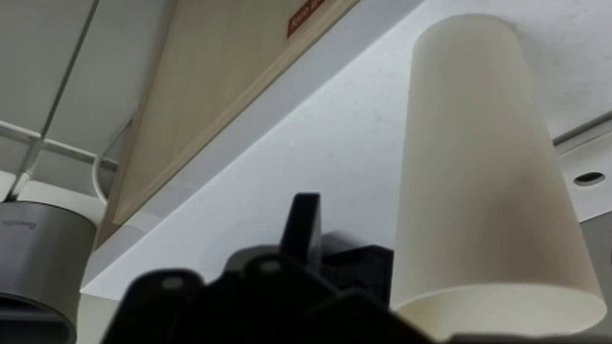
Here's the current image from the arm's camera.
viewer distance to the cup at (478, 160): 0.221 meters.
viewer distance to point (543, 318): 0.234 meters.
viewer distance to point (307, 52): 0.375 meters.
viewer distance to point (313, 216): 0.143 meters.
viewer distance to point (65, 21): 0.857 meters.
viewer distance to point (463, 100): 0.244 meters.
